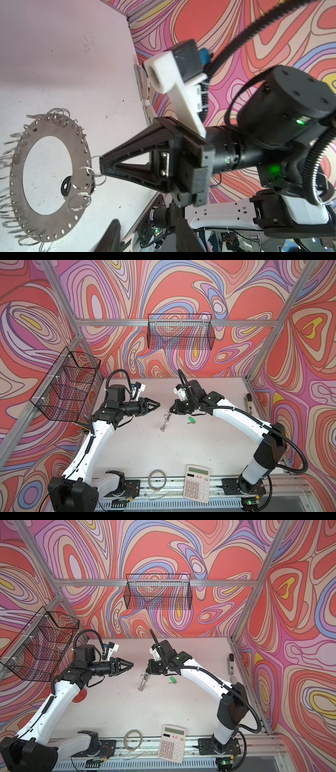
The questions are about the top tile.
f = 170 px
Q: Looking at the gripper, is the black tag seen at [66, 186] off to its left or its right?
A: left
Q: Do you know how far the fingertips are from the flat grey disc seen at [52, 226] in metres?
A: 0.318 meters
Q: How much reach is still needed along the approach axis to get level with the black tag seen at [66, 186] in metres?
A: 0.215 meters
